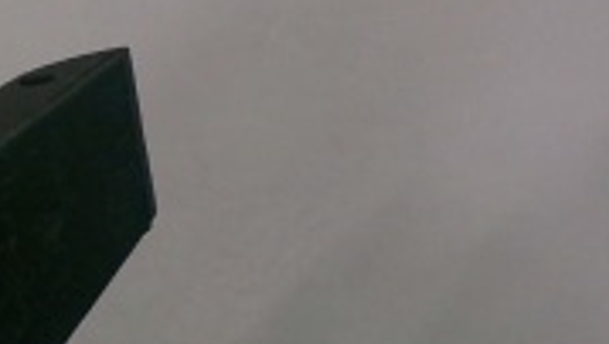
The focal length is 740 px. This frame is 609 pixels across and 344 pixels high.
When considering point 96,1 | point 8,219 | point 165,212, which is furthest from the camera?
point 96,1

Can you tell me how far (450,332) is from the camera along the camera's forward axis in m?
0.131

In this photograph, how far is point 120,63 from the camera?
3.30 inches

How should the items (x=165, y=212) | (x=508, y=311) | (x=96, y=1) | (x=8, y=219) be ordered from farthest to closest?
1. (x=96, y=1)
2. (x=165, y=212)
3. (x=508, y=311)
4. (x=8, y=219)

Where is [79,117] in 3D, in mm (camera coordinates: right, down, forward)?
(-21, -6, 78)

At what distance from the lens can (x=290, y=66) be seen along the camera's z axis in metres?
0.160

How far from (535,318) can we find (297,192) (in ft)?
0.167

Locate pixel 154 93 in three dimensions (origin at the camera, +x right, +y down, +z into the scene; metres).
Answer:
(-0.030, -0.017, 0.163)

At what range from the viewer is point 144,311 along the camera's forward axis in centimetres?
14.4

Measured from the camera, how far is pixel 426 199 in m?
0.142

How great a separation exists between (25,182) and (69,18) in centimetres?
11.1

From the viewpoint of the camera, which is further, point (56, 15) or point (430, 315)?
point (56, 15)

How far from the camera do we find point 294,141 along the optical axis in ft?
0.500

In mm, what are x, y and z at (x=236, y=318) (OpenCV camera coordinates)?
(-11, 26, 140)

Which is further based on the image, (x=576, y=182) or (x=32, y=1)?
(x=32, y=1)

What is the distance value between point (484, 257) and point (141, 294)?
0.063 metres

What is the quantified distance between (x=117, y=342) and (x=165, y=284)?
0.040ft

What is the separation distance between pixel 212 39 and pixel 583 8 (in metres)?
0.082

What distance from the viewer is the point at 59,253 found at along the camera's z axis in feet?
0.251

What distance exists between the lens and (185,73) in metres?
0.163

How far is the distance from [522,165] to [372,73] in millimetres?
37

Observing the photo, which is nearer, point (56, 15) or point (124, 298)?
point (124, 298)

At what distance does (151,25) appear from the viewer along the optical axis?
0.170 m
